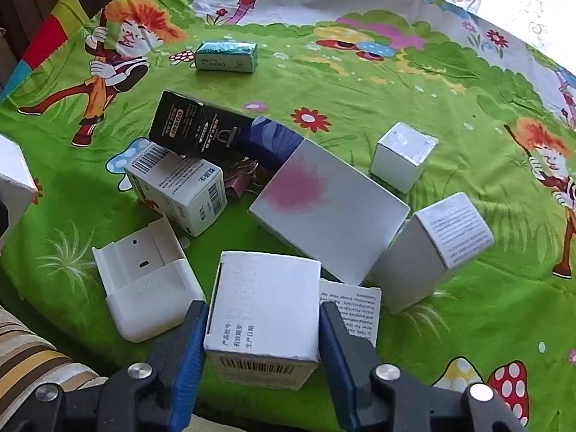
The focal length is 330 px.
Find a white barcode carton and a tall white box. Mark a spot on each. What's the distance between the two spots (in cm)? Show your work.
White barcode carton: at (183, 189), depth ≈ 21.3 cm
Tall white box: at (447, 232), depth ≈ 14.8 cm
Offset in the image plane ≈ 15.0 cm
Depth offset = 21.3 - 14.8 = 6.5 cm
Total distance = sqrt(offset in the image plane^2 + depth offset^2) = sqrt(15.0^2 + 6.5^2) = 16.3 cm
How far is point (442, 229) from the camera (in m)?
0.149
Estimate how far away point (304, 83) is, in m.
0.342
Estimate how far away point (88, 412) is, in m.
0.064
